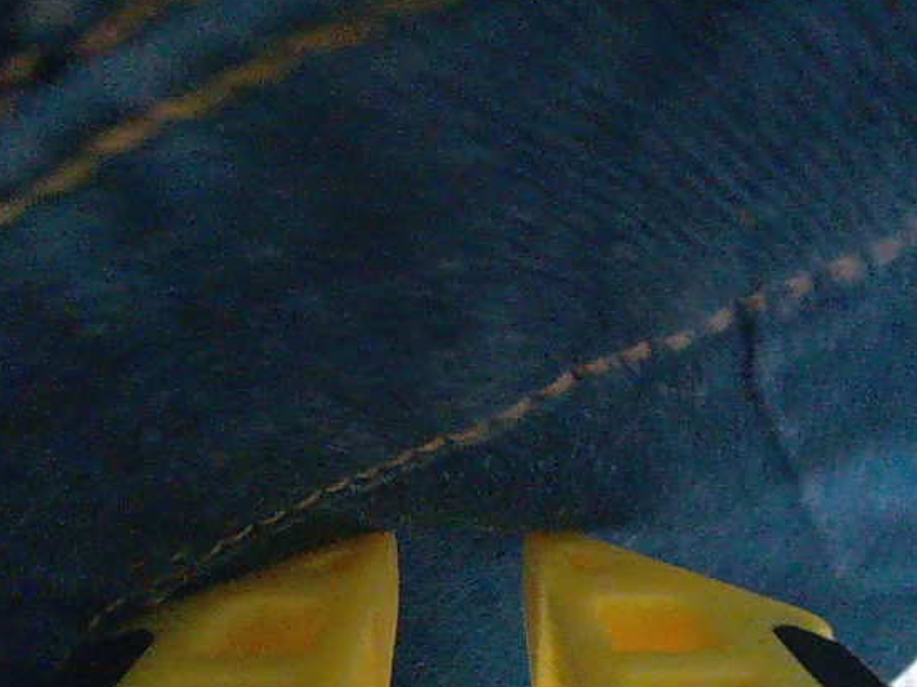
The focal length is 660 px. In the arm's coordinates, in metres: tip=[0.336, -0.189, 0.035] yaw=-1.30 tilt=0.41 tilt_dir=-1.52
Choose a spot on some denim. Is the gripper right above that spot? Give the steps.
Denim: at (476, 228)
Where the gripper would land: (460, 561)
Error right in the picture ≈ 0.006 m
Error up in the picture ≈ 0.046 m
Picture right, in the arm's axes = (cos(yaw), sin(yaw)) = (cos(-1.30), sin(-1.30)) = (0.267, -0.964)
Picture up, in the arm's axes = (-sin(yaw), cos(yaw)) = (0.964, 0.267)
Move = error right · picture right + error up · picture up = 0.006 · (0.267, -0.964) + 0.046 · (0.964, 0.267) = (0.046, 0.006) m
New position = tip + move = (0.336, -0.189) + (0.046, 0.006) = (0.382, -0.183) m
Distance to move = √(0.046² + 0.006²) = 0.046 m
Lined up (within 0.02 m)? 0.046 ≥ 0.02, so no
